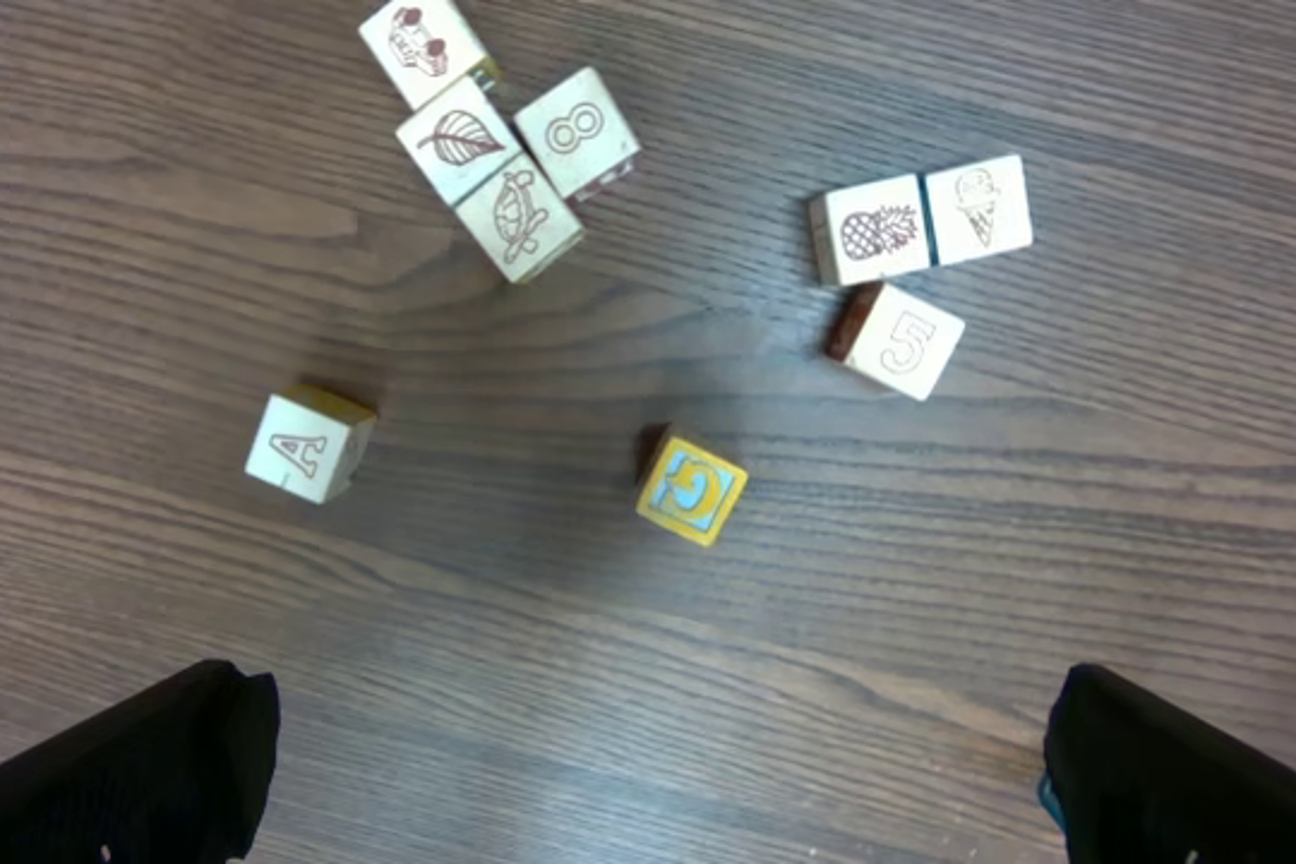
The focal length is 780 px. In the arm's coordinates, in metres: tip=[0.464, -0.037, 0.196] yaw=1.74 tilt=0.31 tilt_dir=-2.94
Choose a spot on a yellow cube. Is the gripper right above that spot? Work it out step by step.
Yellow cube: at (694, 483)
Going straight down, the gripper lands at: (634, 445)
Gap right in the image ≈ 0.021 m
Gap up in the image ≈ -0.008 m
Image right, in the arm's axes = (cos(yaw), sin(yaw)) = (cos(1.74), sin(1.74)) = (-0.168, 0.986)
Image up, in the arm's axes = (-sin(yaw), cos(yaw)) = (-0.986, -0.168)
Move = gap right × image right + gap up × image up = 0.021 × (-0.168, 0.986) + (-0.008) × (-0.986, -0.168) = (0.004, 0.022) m
Goal = tip + move = (0.464, -0.037) + (0.004, 0.022) = (0.468, -0.015) m
Distance to move = √(0.004² + 0.022²) = 0.022 m
Lined up (within 0.02 m)? 0.022 ≥ 0.02, so no
